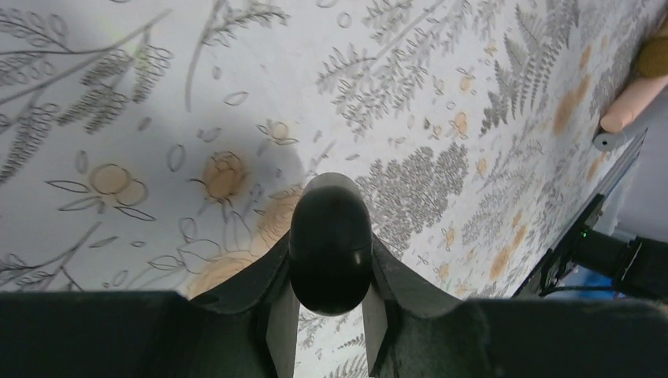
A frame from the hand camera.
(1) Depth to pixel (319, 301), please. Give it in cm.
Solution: about 9.2 cm
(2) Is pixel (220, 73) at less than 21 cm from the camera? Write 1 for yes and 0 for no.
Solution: 1
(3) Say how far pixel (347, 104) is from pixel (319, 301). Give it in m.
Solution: about 0.101 m
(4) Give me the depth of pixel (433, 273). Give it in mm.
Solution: about 284 mm
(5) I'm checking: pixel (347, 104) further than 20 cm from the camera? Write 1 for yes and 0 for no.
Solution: 0
